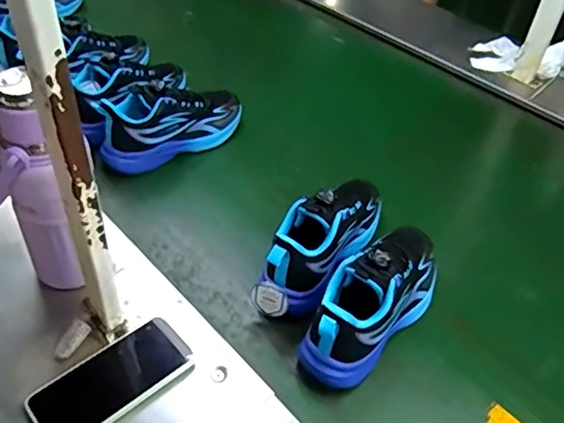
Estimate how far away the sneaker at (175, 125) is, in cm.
89.4
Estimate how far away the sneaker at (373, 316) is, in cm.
63.0
